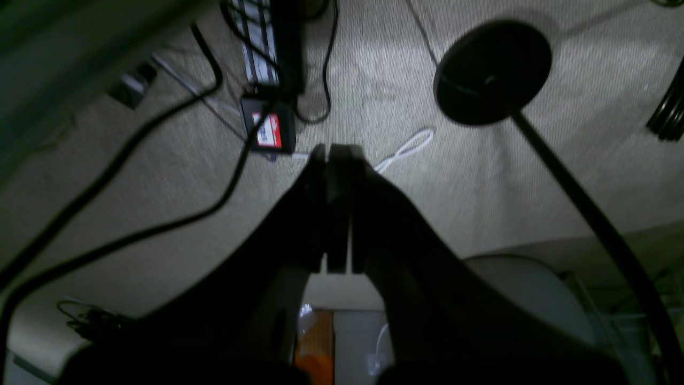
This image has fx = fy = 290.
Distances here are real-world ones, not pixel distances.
Straight-line distance, the spot at pixel <562, 235> to the spot at pixel <417, 19>: 0.93 m.
Looking through the camera, the spot at pixel <417, 19> is about 0.53 m away.
From the look of it, the spot at pixel <562, 235> is 1.02 m from the camera.
Of the two, the spot at pixel <441, 168> and the spot at pixel <318, 308>, the one nearest the camera is the spot at pixel <441, 168>.
